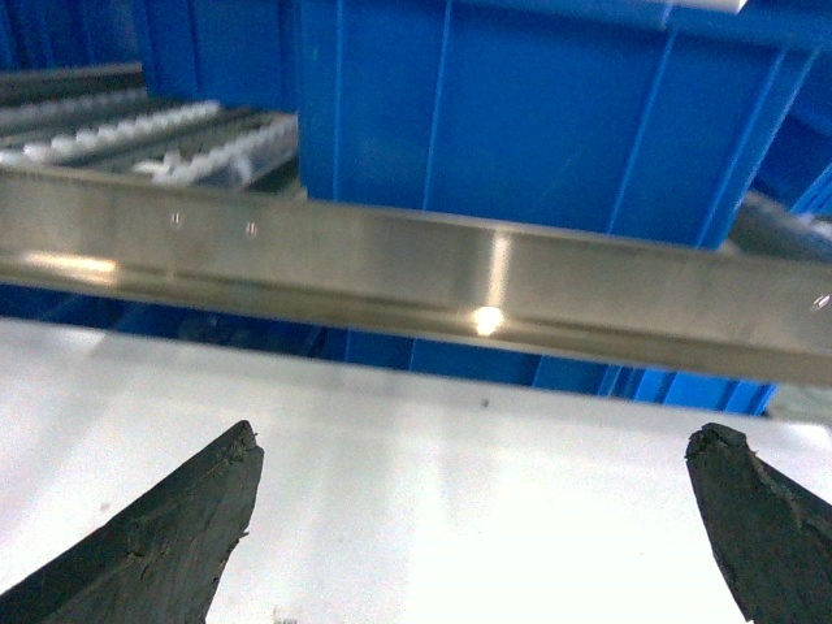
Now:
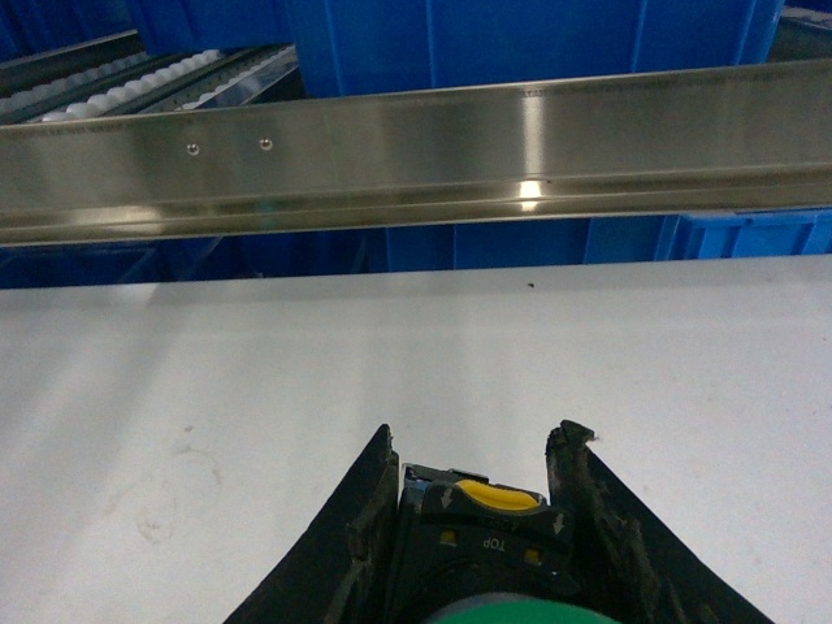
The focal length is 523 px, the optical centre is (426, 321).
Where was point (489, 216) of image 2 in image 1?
[451, 334]
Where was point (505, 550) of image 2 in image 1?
moved
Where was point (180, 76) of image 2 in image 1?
[176, 126]
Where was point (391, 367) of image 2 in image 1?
[332, 466]
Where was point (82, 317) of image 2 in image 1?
[14, 356]
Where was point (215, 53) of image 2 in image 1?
[215, 106]
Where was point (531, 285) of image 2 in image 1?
[484, 404]
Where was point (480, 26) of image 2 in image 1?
[472, 166]
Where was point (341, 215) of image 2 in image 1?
[309, 307]
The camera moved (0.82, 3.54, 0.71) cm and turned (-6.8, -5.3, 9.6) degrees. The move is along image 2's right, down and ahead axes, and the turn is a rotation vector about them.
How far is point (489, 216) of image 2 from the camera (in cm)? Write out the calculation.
Same point in image 1: (451, 334)
Lens distortion: small
Corrected for the turn = (451, 334) rotated by (6.8, 5.3, -9.6) degrees = (497, 263)
Parallax in y = 263 - 216 = 47 px
Pixels from centre = 263 - 321 = -58 px
Depth = (focal length * move down - pixels from centre * move ahead) / parallax = (523 * 3.54 - (-58) * 0.71) / 47 = (1851.42 - (-41.18)) / 47 = 1892.6 / 47 = 40.3 cm
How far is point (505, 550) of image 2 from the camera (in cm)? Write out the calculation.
Same point in image 1: it moved, so can't triangulate
Depth: about 8.0 cm
